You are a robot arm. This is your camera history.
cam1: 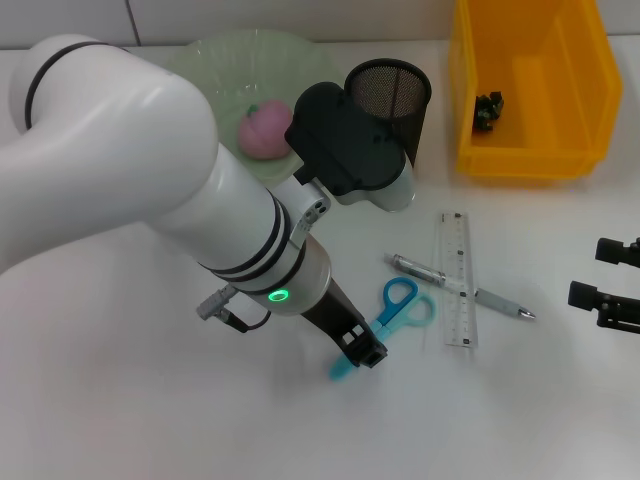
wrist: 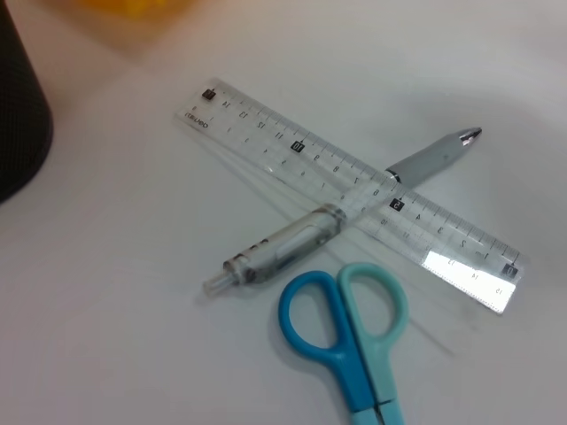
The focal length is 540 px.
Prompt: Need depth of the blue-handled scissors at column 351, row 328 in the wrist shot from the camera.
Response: 0.210 m

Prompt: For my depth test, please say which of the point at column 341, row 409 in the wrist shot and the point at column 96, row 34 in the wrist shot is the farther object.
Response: the point at column 96, row 34 in the wrist shot

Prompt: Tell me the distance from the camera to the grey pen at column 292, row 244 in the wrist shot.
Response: 0.218 m

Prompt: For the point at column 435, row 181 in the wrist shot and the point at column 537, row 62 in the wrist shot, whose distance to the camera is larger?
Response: the point at column 537, row 62 in the wrist shot

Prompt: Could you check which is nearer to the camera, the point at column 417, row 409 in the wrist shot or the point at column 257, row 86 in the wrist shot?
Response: the point at column 417, row 409 in the wrist shot

